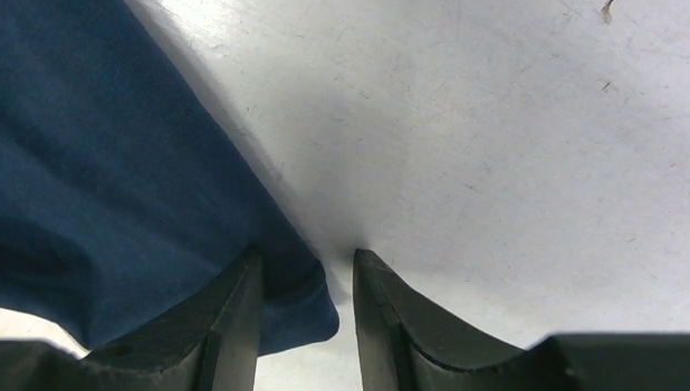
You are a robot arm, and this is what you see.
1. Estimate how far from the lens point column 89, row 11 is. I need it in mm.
101 mm
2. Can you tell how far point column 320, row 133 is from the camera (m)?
0.123 m
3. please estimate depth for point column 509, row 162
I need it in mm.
129 mm
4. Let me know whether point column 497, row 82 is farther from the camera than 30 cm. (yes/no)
No
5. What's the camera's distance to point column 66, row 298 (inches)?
6.0 in
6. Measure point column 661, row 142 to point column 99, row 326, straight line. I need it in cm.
17.6 cm
